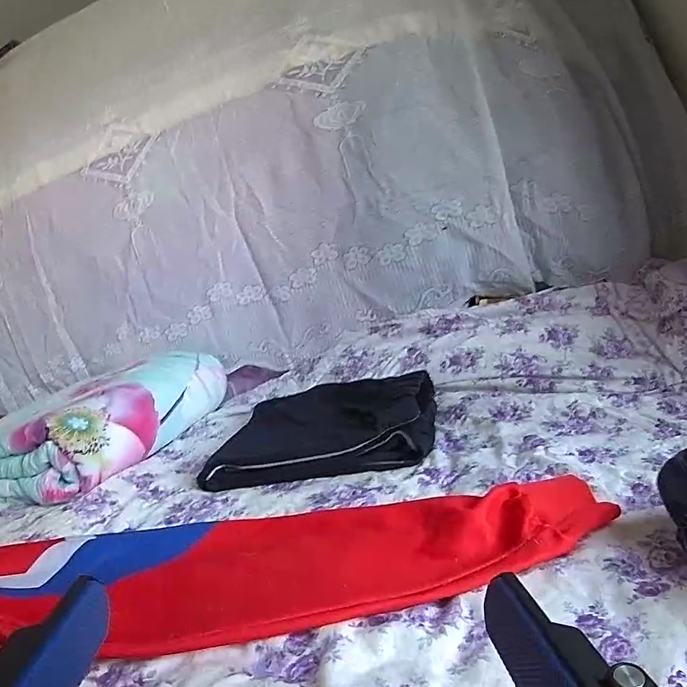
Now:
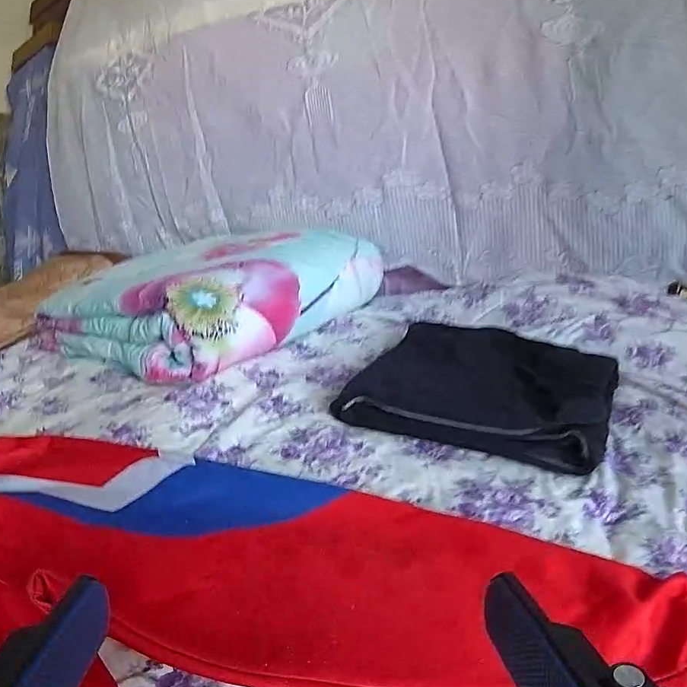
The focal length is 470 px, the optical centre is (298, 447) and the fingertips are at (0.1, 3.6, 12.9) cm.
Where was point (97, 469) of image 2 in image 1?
[19, 561]
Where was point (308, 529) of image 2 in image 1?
[194, 556]
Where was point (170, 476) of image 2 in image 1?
[78, 550]
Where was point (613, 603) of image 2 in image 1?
[447, 519]
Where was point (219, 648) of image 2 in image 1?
[145, 641]
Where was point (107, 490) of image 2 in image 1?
[30, 573]
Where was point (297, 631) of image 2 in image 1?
[203, 613]
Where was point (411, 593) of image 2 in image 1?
[284, 565]
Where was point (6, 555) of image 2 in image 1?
out of view
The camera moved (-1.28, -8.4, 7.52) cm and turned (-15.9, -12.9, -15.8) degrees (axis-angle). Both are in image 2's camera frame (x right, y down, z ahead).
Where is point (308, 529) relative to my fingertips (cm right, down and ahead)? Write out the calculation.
In image 1: (194, 556)
Lens distortion: small
With the camera's turn undone = (194, 556) rotated by (15.9, 12.9, 15.8) degrees = (295, 407)
Shift in y = 407 - 529 = -122 px
Pixels from centre = 407 - 447 = -40 px
Depth = (focal length * move down - pixels from centre * move ahead) / shift = (470 * (-8.4) - (-40) * 7.52) / (-122) = (-3948 - (-300.8)) / (-122) = -3647.2 / (-122) = 29.9 cm
Right of the camera = (x - centre x) * depth / focal length = (308 - 298) * 29.9 / 470 = 0.6 cm
Down from the camera = (y - centre y) * depth / focal length = (529 - 447) * 29.9 / 470 = 5.2 cm
From the fingertips = (right, down, depth) - fingertips = (0.6, 5.2, 29.9) - (0.1, 3.6, 12.9) = (0.5, 1.6, 17.0) cm
Between the fingers? no
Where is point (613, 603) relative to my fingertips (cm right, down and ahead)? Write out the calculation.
In image 1: (447, 519)
Lens distortion: too large to triangulate
Depth ~ 20.9 cm
Right of the camera ~ 17.6 cm
Down from the camera ~ 8.7 cm
From the fingertips = (right, down, depth) - fingertips = (17.6, 8.7, 20.9) - (0.1, 3.6, 12.9) = (17.5, 5.1, 8.0) cm
Between the fingers? no
